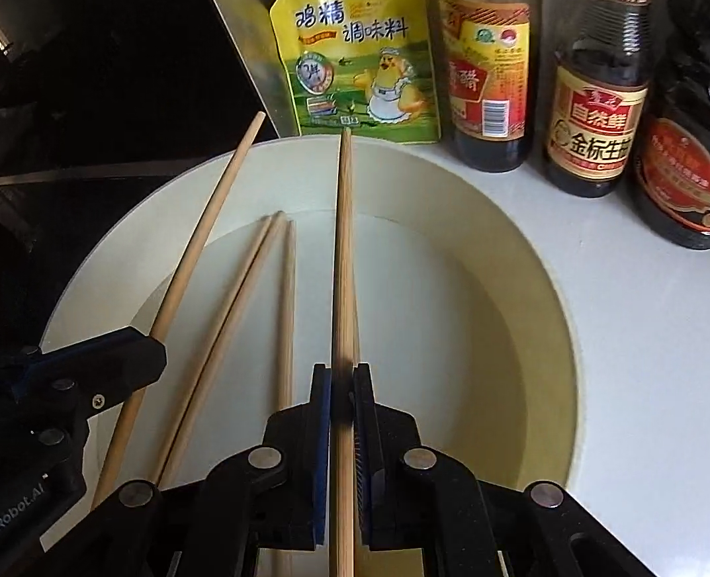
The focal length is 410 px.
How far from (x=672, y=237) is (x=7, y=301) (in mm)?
504

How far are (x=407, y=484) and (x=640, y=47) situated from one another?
0.245 metres

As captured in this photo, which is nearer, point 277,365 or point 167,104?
point 277,365

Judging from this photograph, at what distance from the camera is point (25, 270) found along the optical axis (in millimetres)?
272

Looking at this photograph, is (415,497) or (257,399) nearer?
(415,497)

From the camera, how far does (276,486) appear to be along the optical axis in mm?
73

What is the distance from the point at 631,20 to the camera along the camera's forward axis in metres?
0.145

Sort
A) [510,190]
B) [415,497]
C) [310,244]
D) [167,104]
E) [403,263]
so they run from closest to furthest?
[415,497] → [403,263] → [310,244] → [510,190] → [167,104]

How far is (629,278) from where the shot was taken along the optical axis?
0.223 m

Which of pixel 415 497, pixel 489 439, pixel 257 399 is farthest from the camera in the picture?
pixel 257 399

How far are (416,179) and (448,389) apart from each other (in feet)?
0.361

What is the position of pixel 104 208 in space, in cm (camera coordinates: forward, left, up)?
(38.8, 27.9, 9.0)

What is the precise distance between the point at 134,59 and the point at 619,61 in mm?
351

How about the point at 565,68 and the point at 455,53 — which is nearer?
the point at 565,68

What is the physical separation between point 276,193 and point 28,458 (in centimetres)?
22.0

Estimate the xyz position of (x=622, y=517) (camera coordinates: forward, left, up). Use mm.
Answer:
(157, -144, -121)

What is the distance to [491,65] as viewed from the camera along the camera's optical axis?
206 millimetres

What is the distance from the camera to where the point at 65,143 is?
40.0 centimetres

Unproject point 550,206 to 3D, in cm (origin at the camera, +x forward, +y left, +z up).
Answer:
(26.4, -14.0, 5.8)

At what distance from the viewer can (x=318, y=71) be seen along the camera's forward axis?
292 mm

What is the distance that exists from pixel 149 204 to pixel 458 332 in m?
0.205

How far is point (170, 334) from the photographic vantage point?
24.8 centimetres

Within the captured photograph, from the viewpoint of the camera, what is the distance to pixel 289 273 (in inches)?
9.70
